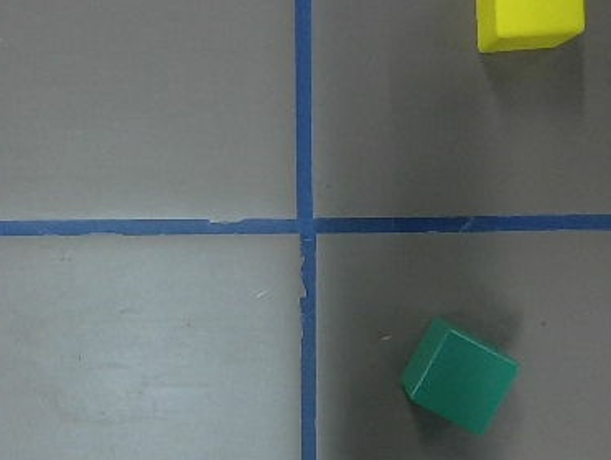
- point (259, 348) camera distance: 0.50 metres
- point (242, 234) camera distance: 0.49 metres
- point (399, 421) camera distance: 0.50 metres
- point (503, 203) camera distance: 0.50 metres
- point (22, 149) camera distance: 0.49 metres
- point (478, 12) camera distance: 0.48 metres
